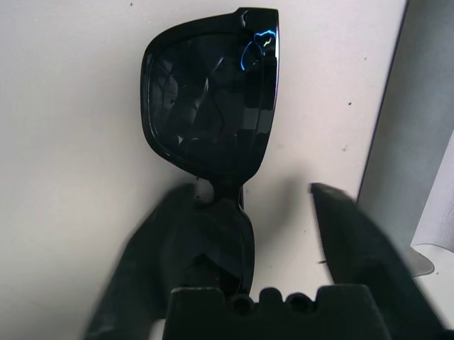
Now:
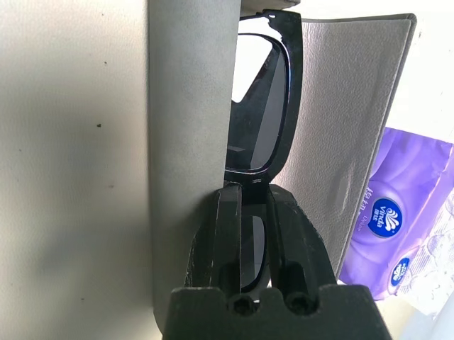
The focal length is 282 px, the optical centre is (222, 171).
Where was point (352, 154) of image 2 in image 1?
out of view
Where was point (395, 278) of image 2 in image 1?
out of view
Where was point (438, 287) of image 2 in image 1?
out of view
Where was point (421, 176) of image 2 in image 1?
out of view
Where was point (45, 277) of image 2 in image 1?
[286, 207]
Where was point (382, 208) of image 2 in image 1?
out of view
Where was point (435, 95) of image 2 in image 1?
out of view
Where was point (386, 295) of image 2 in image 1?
out of view
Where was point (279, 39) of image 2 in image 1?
out of view
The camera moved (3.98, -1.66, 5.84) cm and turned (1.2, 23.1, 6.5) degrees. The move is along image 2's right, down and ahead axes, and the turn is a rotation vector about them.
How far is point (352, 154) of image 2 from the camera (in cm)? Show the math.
In image 1: out of view, so can't triangulate
Depth by eye: about 13.7 cm
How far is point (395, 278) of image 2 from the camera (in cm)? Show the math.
In image 1: out of view, so can't triangulate
Depth by eye: about 19.7 cm
